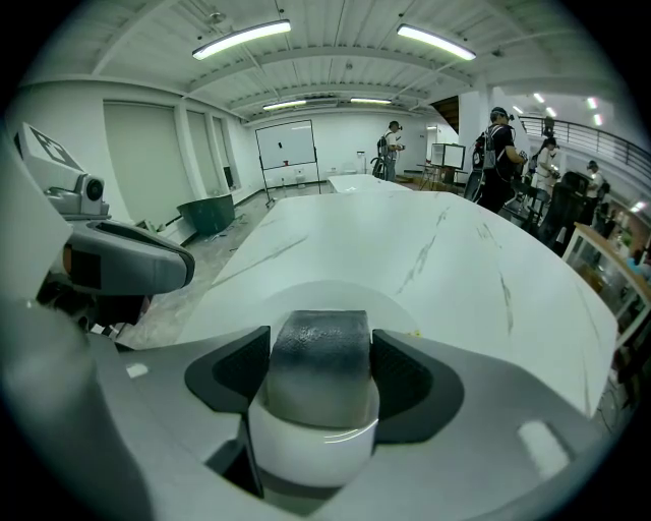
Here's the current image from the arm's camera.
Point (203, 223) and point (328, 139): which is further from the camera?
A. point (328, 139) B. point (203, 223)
A. point (328, 139)
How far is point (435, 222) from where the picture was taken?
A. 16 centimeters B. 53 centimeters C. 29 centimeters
C. 29 centimeters
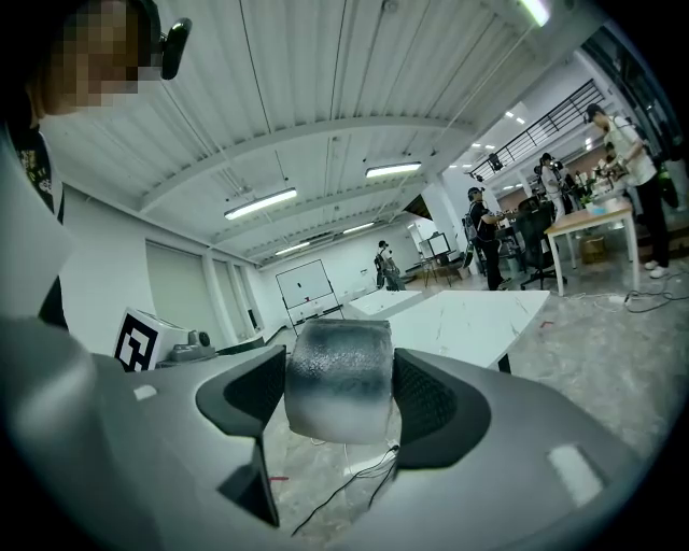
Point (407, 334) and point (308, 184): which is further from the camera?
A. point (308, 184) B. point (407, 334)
A. point (308, 184)
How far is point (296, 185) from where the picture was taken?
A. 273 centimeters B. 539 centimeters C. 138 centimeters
A. 273 centimeters
